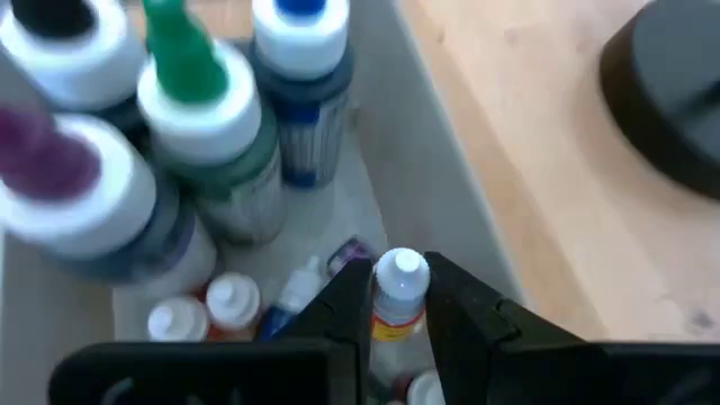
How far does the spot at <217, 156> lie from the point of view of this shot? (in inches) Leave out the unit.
3.9
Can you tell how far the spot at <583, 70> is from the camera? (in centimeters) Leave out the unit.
24.7
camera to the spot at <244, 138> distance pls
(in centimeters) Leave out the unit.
9.8
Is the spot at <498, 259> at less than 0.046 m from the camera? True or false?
False.
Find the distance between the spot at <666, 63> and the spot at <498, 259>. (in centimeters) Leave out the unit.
21.3
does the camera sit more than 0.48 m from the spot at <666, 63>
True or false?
False.
